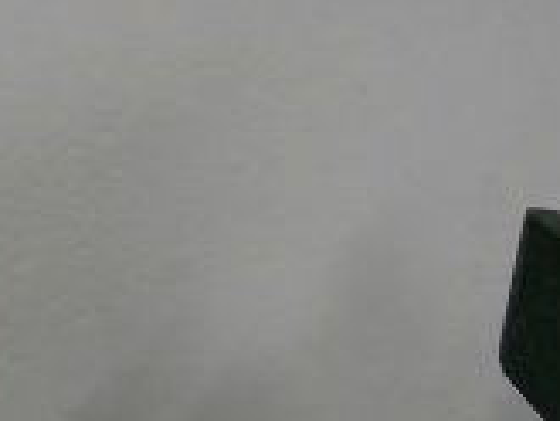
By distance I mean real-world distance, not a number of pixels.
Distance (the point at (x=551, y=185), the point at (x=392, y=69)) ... 1.7 inches.
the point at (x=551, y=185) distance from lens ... 6.3 inches.
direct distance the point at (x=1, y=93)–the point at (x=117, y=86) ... 1.1 inches.
